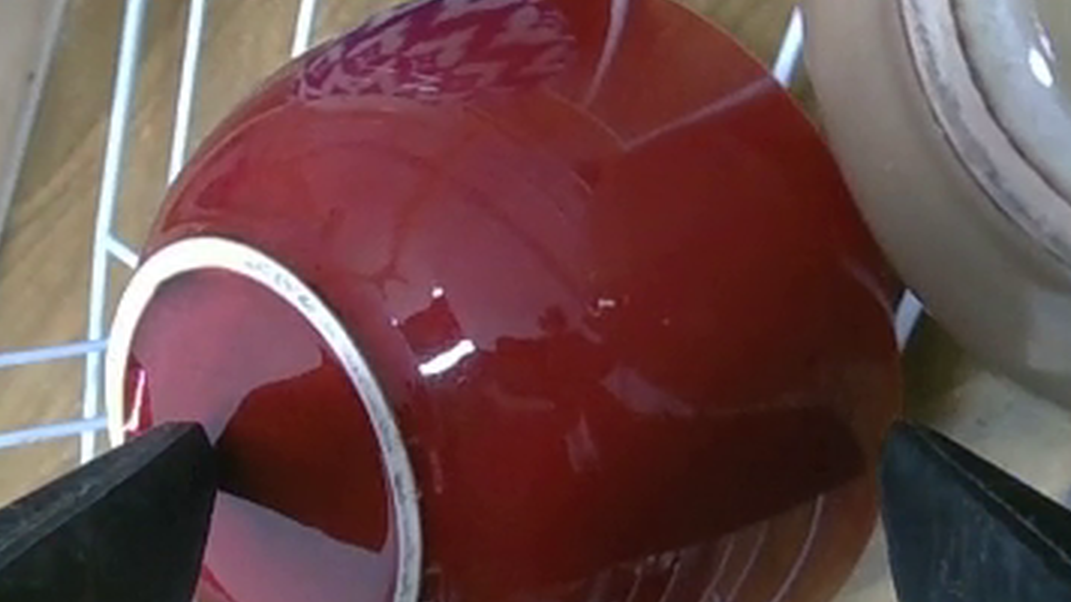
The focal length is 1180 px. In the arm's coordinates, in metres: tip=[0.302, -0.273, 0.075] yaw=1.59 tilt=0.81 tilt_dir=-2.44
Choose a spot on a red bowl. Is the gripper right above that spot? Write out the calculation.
Red bowl: pixel (515, 299)
Spot straight below the gripper: (544, 454)
Offset right in the picture ≈ 0.007 m, after correcting for the viewing angle (in raw pixels, the point is left of the landing spot)
Offset up in the picture ≈ 0.026 m
Picture right, in the arm's axes = (cos(yaw), sin(yaw)) = (cos(1.59), sin(1.59)) = (-0.019, 1.000)
Picture up, in the arm's axes = (-sin(yaw), cos(yaw)) = (-1.000, -0.019)
Move = offset right × picture right + offset up × picture up = 0.007 × (-0.019, 1.000) + 0.026 × (-1.000, -0.019) = (-0.026, 0.007) m
Target = tip + move = (0.302, -0.273) + (-0.026, 0.007) = (0.276, -0.266) m
Length of the move = √((-0.026)² + 0.007²) = 0.027 m
Lined up (within 0.02 m)? 0.027 ≥ 0.02, so no
